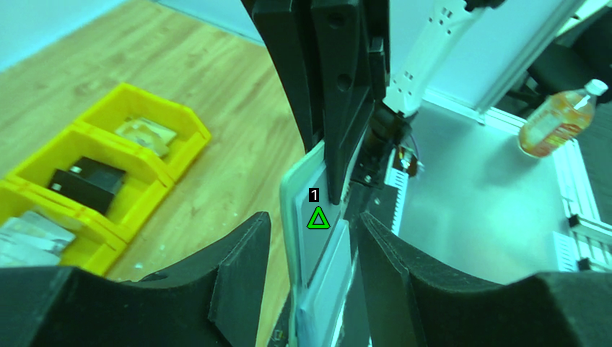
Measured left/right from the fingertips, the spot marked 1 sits 0.4 centimeters right.
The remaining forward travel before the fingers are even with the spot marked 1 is 1.5 centimeters.
